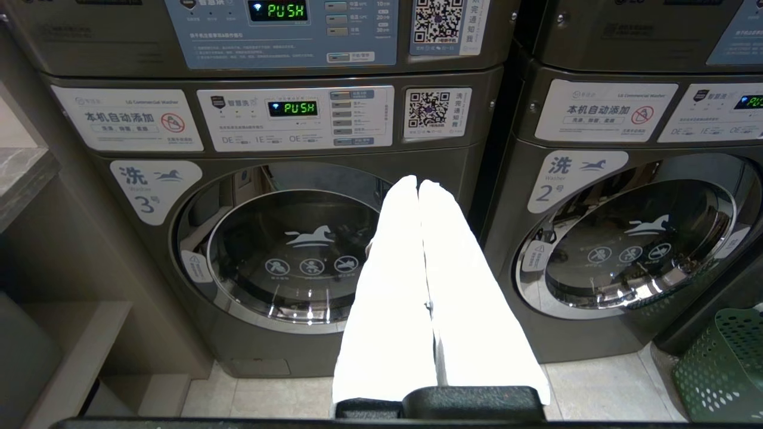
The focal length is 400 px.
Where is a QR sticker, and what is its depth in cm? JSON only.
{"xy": [427, 28], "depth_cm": 51.8}
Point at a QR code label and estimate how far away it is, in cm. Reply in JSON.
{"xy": [436, 105], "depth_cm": 60.1}
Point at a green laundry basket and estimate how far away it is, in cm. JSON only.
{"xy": [719, 368], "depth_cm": 104.6}
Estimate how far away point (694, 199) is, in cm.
80.8
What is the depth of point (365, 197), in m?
0.727
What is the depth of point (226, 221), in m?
0.750
